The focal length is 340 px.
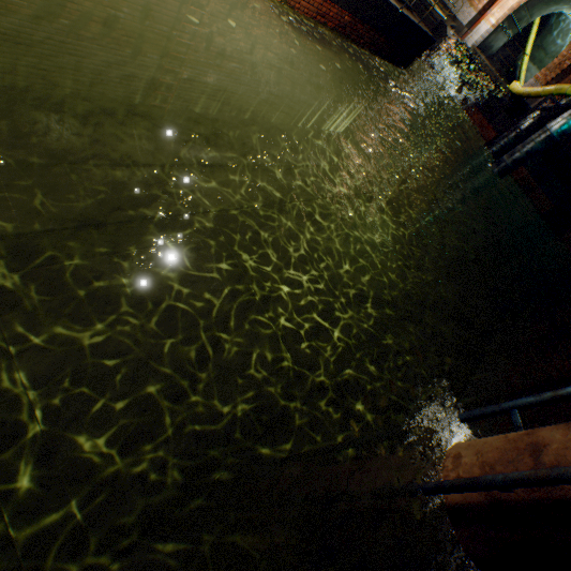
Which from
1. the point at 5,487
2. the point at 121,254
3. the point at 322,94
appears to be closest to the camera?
the point at 5,487

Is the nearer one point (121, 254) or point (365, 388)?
point (121, 254)

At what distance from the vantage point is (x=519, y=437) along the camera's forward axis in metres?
2.83

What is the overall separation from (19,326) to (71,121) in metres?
3.96

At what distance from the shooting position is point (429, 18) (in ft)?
47.3

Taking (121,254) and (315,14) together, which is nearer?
(121,254)

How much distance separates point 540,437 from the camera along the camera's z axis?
2.68 metres

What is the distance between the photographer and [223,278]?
7908 millimetres

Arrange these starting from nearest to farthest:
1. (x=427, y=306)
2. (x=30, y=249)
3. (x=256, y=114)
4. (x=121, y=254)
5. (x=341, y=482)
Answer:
(x=341, y=482) → (x=30, y=249) → (x=121, y=254) → (x=256, y=114) → (x=427, y=306)

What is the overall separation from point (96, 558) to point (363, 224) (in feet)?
38.0

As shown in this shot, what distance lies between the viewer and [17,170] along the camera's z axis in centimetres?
604

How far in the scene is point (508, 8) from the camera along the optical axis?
14.2 m

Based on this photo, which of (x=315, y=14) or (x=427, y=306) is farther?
(x=427, y=306)

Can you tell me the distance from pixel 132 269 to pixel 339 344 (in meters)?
5.27

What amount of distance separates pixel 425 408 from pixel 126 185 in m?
8.85

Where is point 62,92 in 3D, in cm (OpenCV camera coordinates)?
(-416, -363, 647)

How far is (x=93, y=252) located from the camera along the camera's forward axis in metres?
6.48

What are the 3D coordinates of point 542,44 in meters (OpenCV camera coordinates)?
(16.88, -15.82, 20.66)

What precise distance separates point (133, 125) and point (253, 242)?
377 cm

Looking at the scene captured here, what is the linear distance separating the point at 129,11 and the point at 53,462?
23.2 feet

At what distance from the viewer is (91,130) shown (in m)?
6.92

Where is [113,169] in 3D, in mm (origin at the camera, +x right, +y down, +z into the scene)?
(-3530, -2401, 7136)

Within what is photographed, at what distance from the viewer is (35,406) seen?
509cm
